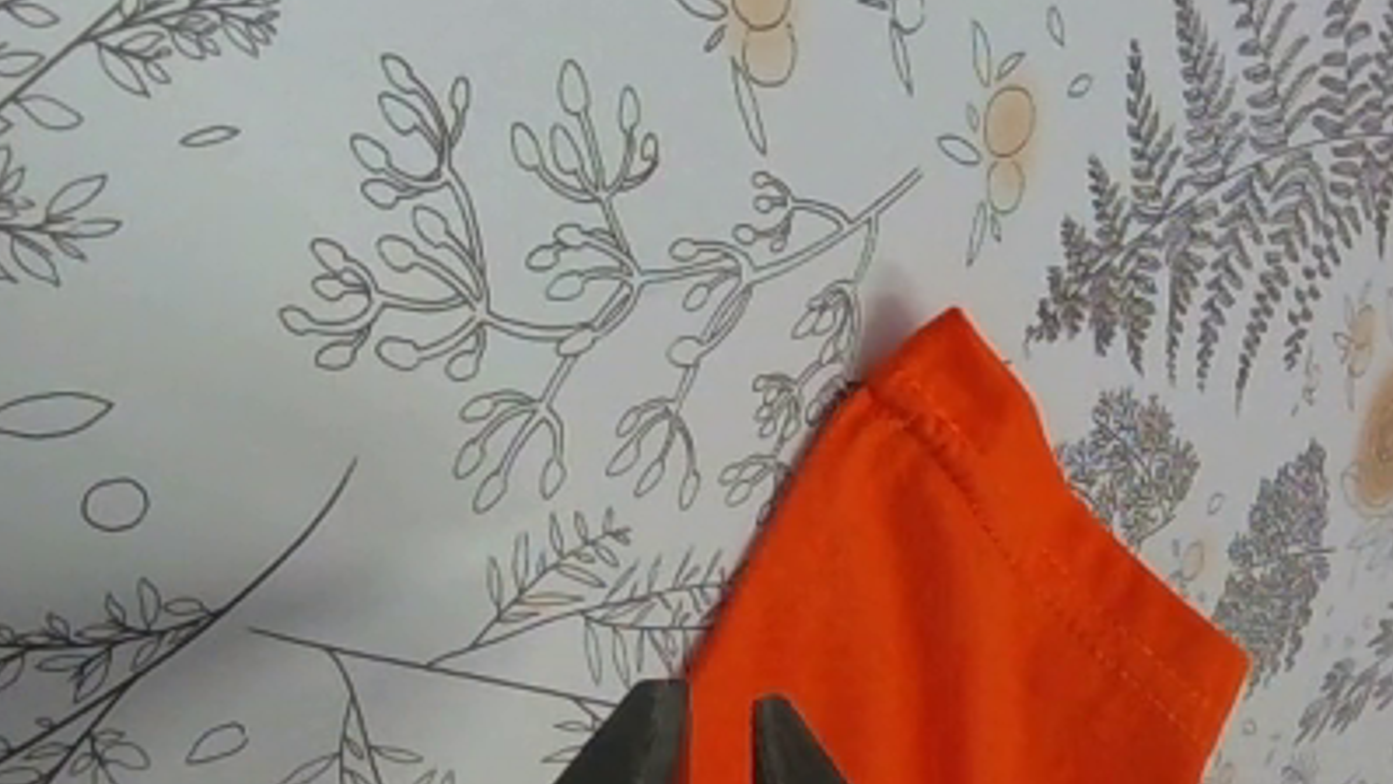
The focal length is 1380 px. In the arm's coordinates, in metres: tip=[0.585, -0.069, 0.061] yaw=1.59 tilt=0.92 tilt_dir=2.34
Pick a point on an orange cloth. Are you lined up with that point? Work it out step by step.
Orange cloth: pixel (1002, 680)
Going straight down, the gripper lands at: (507, 621)
Error right in the picture ≈ 0.098 m
Error up in the picture ≈ -0.035 m
Picture right, in the arm's axes = (cos(yaw), sin(yaw)) = (cos(1.59), sin(1.59)) = (-0.019, 1.000)
Picture up, in the arm's axes = (-sin(yaw), cos(yaw)) = (-1.000, -0.019)
Move = error right * picture right + error up * picture up = 0.098 * (-0.019, 1.000) + (-0.035) * (-1.000, -0.019) = (0.033, 0.099) m
Target = tip + move = (0.585, -0.069) + (0.033, 0.099) = (0.618, 0.030) m
Length of the move = sqrt(0.033^2 + 0.099^2) = 0.104 m
Lined up (within 0.02 m)? 0.104 >= 0.02, so no
